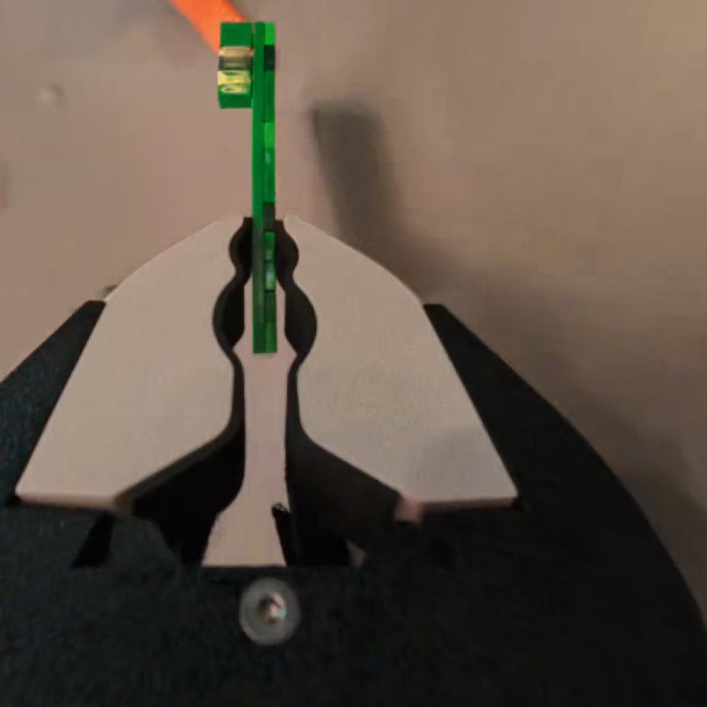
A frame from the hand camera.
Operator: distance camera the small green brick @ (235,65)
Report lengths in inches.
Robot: 4.8 in
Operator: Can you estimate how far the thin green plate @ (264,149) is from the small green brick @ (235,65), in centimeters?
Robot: 2.5 cm
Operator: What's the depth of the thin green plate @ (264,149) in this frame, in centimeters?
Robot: 12.5 cm
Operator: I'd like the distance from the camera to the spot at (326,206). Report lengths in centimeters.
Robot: 17.5 cm
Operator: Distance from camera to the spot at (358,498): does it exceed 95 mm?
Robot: no
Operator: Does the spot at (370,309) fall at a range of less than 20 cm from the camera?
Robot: yes
